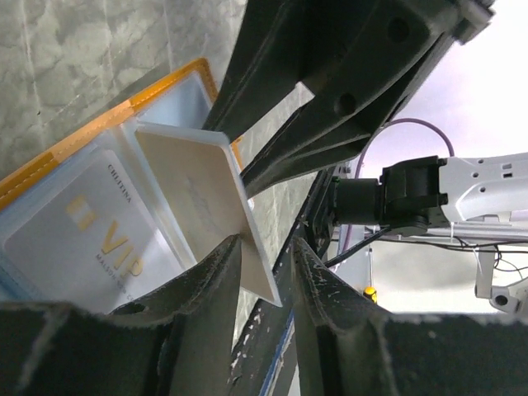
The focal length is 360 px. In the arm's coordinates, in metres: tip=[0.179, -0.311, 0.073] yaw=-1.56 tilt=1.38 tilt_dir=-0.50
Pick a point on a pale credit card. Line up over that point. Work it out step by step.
Pale credit card: at (87, 249)
Where the gripper would land: (146, 241)
Error right in the picture ≈ -0.032 m
Error up in the picture ≈ -0.005 m
Picture right, in the arm's axes = (cos(yaw), sin(yaw)) = (cos(-1.56), sin(-1.56)) = (0.011, -1.000)
Picture up, in the arm's axes = (-sin(yaw), cos(yaw)) = (1.000, 0.011)
Move = error right × picture right + error up × picture up = -0.032 × (0.011, -1.000) + (-0.005) × (1.000, 0.011) = (-0.005, 0.032) m
Target = tip + move = (0.179, -0.311) + (-0.005, 0.032) = (0.174, -0.279) m
Length of the move = √((-0.005)² + 0.032²) = 0.032 m
Lined up to begin with (within 0.02 m)? 0.032 ≥ 0.02, so no
